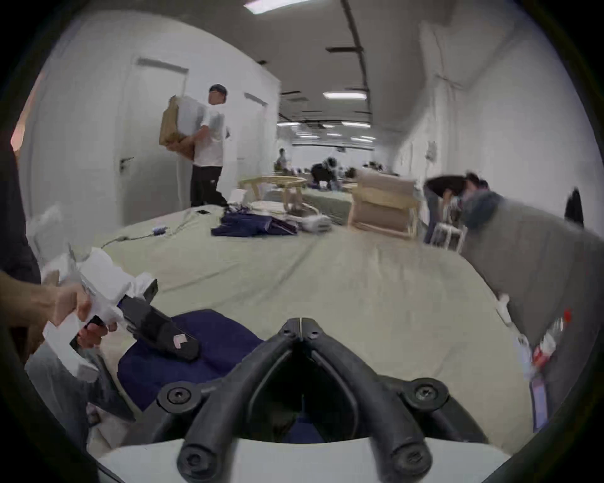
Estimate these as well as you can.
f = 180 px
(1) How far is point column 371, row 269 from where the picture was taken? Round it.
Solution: Around 0.6 m.
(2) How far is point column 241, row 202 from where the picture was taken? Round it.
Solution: Around 1.0 m.
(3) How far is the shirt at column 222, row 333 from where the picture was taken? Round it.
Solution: Around 0.3 m.
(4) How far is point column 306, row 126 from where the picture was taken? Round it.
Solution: Around 6.8 m.
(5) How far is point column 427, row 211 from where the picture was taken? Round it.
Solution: Around 3.2 m.
